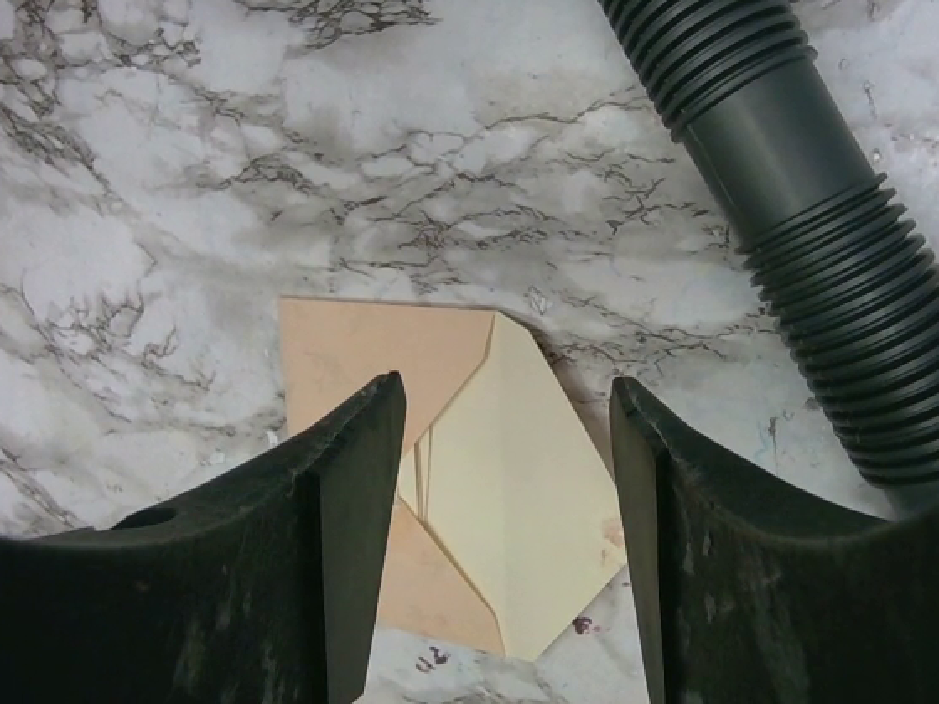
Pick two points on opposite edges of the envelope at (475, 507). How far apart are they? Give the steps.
True size: about 17.0 cm
Opposite edges: (378, 304), (543, 649)
Size in the image = sqrt((543 - 378)^2 + (649 - 304)^2) = 382 px
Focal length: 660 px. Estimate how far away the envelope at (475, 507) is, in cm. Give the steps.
Depth = focal length * true size / size in the image = 660 * 17.0 / 382 = 29.4 cm
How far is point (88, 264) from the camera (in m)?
0.352
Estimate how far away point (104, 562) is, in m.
0.047
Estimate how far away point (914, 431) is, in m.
0.170
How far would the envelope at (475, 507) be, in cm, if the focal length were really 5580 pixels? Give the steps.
Depth = focal length * true size / size in the image = 5580 * 17.0 / 382 = 248.3 cm
